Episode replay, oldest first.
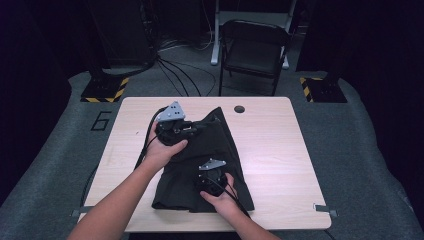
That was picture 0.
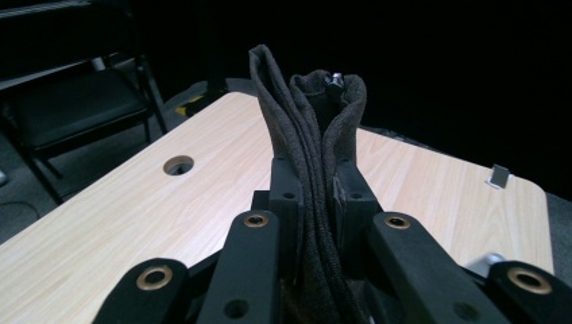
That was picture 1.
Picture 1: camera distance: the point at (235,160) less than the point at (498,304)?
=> no
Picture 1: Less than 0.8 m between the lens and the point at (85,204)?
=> yes
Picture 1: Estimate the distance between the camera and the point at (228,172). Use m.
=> Its depth is about 0.466 m.
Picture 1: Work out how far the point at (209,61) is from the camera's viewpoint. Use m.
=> About 1.578 m.
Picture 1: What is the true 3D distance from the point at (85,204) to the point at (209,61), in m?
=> Roughly 1.313 m.
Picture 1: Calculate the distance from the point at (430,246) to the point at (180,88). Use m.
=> I'd say 1.934 m.
